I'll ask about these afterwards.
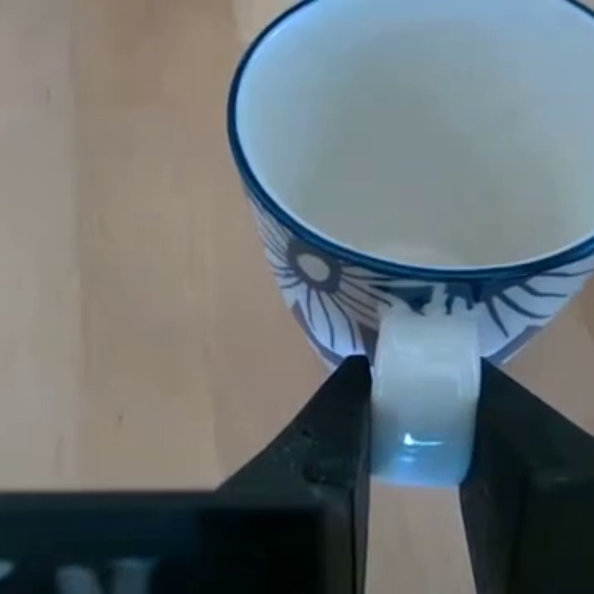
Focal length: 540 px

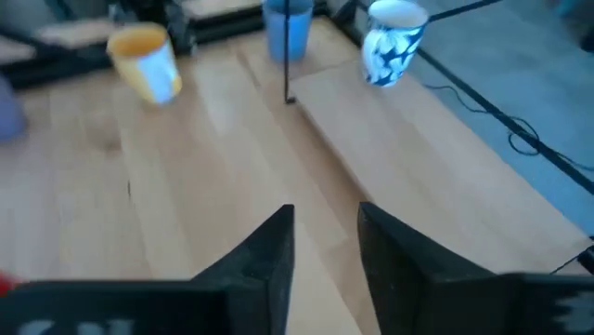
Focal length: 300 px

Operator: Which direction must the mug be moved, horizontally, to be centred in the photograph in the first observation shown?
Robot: left
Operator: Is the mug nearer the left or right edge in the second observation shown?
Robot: left
